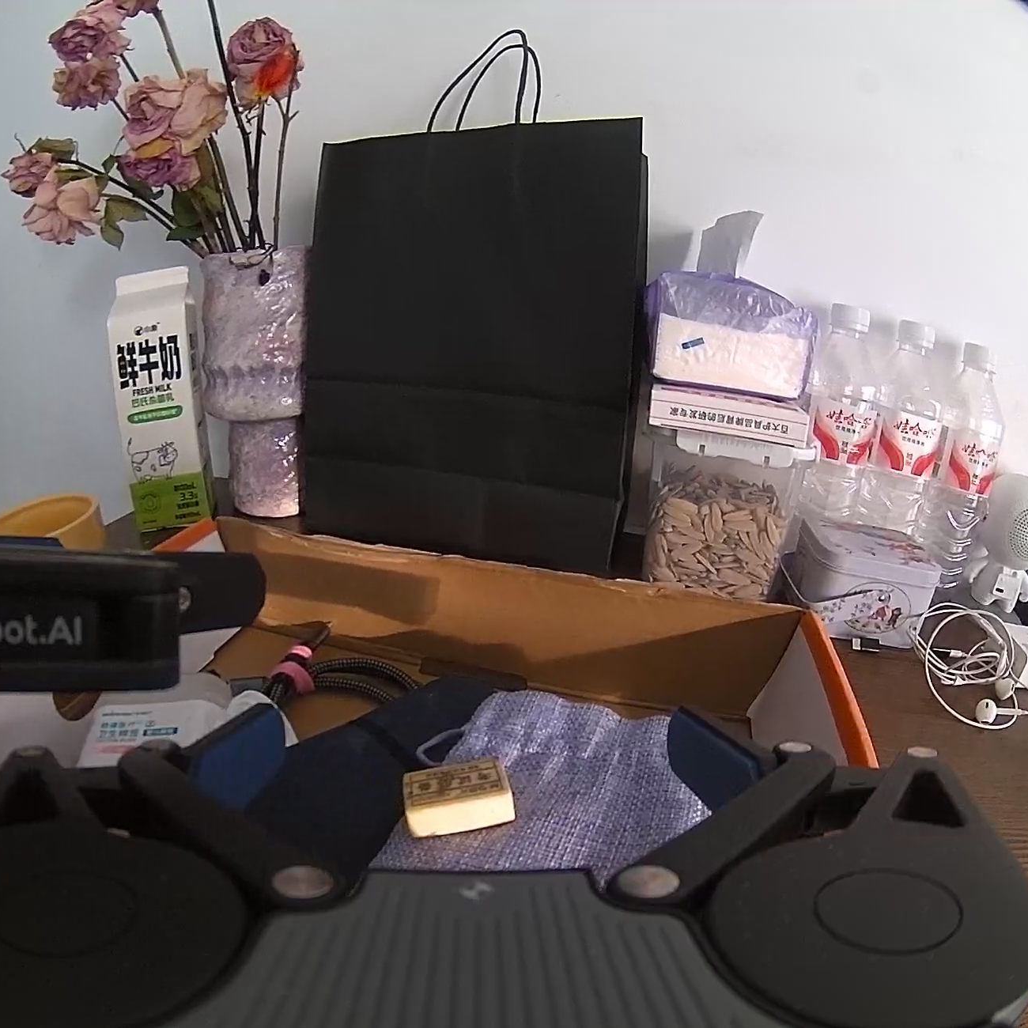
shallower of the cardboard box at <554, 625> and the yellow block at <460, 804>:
the yellow block
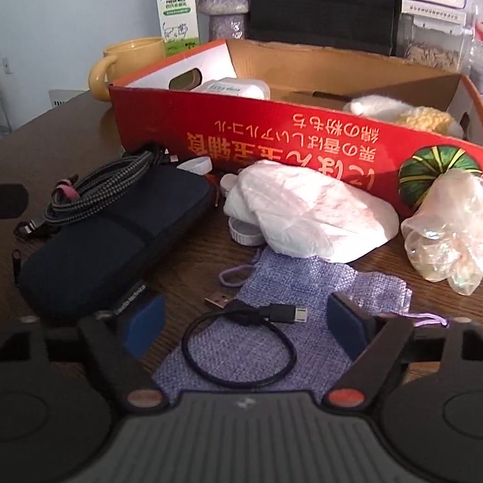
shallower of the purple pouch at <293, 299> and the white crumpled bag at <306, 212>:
the purple pouch
